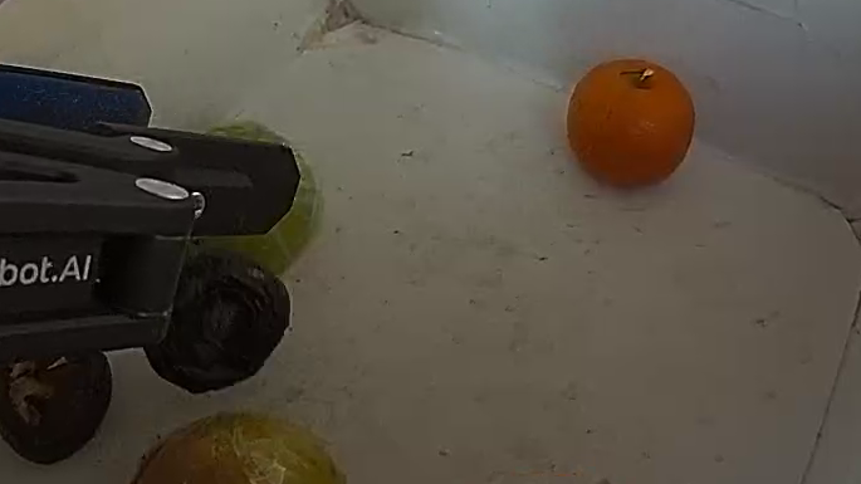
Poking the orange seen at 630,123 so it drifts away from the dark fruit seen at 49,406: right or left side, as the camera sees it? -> Left
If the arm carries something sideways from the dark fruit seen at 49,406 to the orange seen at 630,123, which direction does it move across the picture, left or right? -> Right
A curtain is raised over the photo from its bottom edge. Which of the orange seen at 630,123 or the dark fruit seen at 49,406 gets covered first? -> The dark fruit
